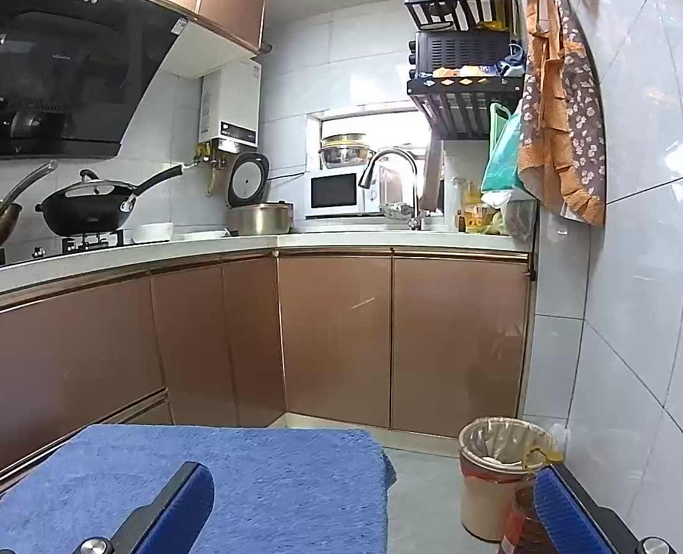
Compute the depth of the spot at (438, 312) in camera coordinates. Measure in feet. Depth: 4 feet.
Is the spot at (654, 206) further away from the camera than the spot at (305, 410)? no
please estimate depth for the spot at (303, 157)
Measure in feet. 7 feet, roughly.
Can you tell how far the spot at (581, 371) is from the camera? Measure in feet. 3 feet.
